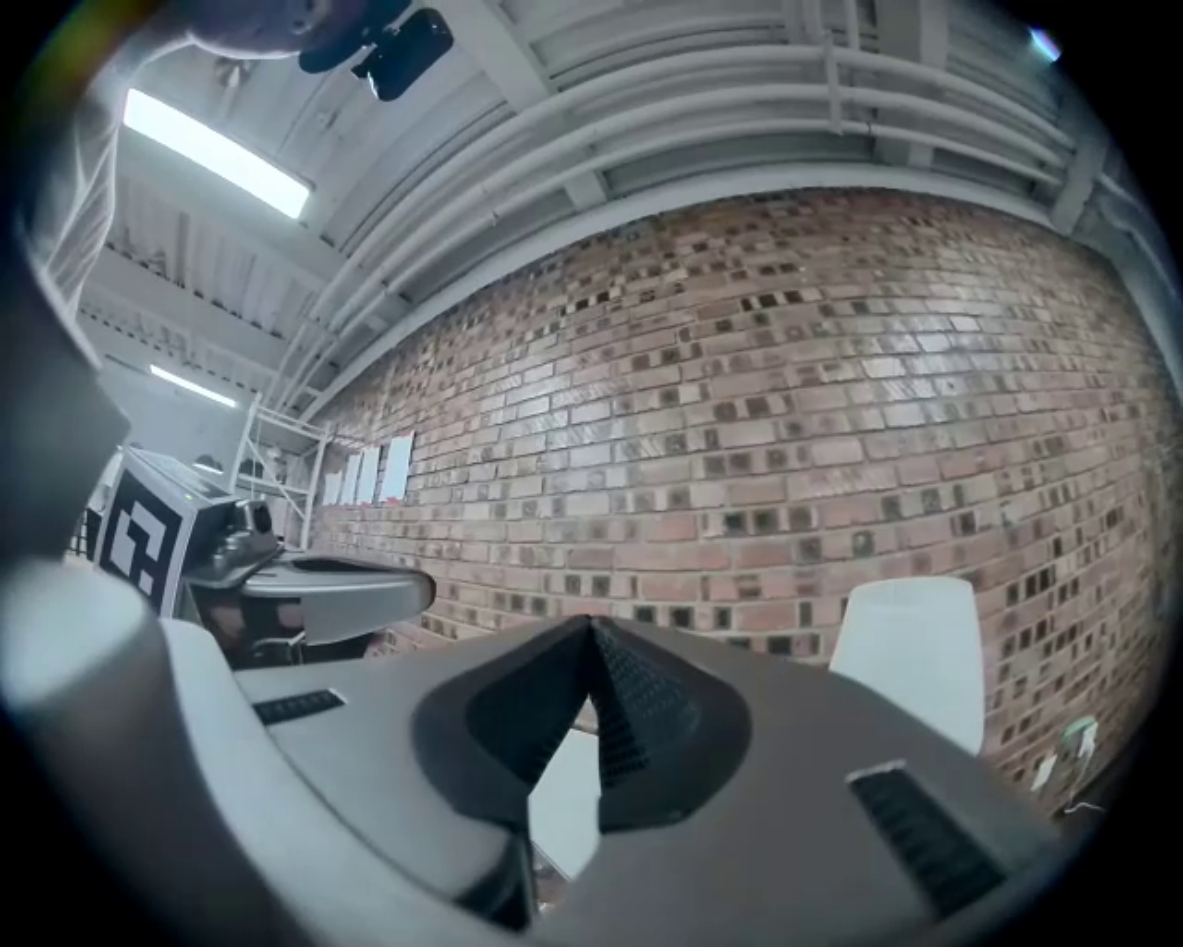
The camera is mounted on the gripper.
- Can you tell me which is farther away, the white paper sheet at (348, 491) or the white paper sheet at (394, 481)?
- The white paper sheet at (348, 491)
